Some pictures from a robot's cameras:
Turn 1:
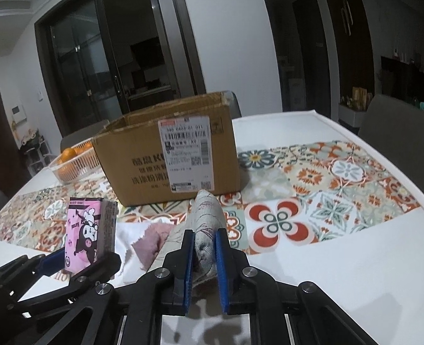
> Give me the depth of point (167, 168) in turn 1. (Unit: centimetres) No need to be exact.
Roughly 30cm.
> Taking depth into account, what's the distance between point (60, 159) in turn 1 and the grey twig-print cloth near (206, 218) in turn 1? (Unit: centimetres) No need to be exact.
Roughly 74cm.
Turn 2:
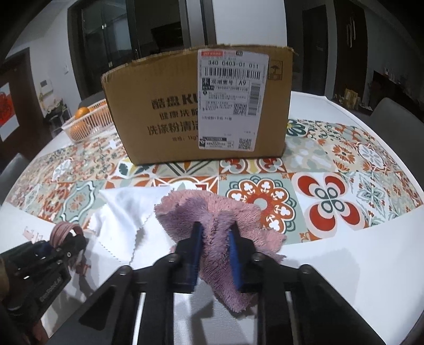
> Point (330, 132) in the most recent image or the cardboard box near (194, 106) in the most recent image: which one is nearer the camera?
The cardboard box near (194, 106) in the most recent image.
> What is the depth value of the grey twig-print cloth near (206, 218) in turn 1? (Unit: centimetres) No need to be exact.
Roughly 13cm.
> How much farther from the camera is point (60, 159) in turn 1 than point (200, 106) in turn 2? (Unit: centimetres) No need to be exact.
42cm.
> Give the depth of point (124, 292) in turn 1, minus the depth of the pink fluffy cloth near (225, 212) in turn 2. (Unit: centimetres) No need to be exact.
-6cm.
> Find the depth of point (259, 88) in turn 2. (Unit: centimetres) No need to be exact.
Roughly 15cm.
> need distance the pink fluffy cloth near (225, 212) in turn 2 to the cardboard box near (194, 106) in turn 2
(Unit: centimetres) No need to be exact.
Roughly 12cm.
